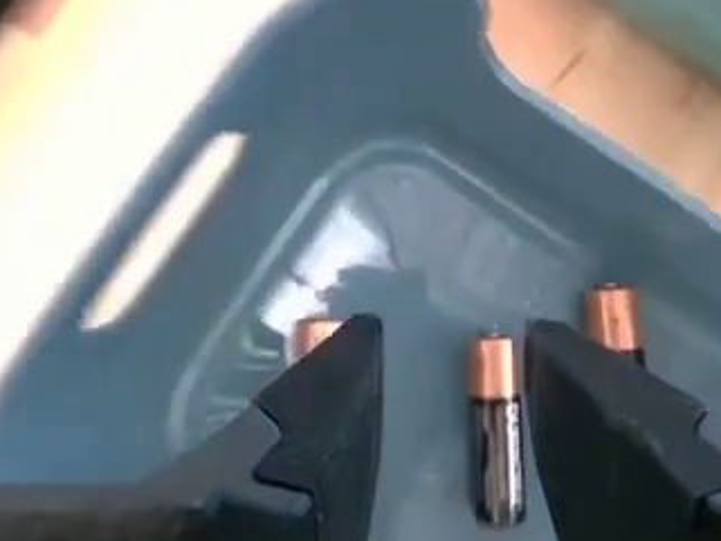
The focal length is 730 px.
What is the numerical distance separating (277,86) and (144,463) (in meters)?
0.10

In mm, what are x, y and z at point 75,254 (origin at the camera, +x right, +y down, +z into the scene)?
(-76, -4, 198)

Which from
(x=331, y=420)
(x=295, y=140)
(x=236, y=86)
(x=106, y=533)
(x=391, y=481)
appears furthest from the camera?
(x=391, y=481)

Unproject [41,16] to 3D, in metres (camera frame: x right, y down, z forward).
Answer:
(-0.088, -0.070, 0.201)

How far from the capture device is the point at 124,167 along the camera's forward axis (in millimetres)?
199

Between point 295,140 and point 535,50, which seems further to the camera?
point 535,50

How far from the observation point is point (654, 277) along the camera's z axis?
0.615 feet

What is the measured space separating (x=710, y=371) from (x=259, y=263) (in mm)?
125

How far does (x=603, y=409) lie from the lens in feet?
0.25

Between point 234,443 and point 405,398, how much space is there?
129mm

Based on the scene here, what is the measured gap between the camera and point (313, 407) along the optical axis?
75 mm

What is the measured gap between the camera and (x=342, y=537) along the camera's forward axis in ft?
0.24

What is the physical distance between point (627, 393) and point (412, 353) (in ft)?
0.39

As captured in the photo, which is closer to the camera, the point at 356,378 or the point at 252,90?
the point at 356,378

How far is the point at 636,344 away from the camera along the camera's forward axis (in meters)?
0.19

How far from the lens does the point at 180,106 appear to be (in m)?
0.20

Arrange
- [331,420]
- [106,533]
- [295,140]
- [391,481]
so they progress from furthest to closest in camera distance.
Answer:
[391,481] → [295,140] → [331,420] → [106,533]

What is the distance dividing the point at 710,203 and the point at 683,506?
0.16 m

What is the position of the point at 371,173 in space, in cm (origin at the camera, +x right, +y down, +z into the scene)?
(0.3, -2.6, 19.5)

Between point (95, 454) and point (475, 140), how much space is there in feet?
0.38

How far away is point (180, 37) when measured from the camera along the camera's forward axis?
0.658 ft

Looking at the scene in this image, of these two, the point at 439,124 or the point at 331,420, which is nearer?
the point at 331,420

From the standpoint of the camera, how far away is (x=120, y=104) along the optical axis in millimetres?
200
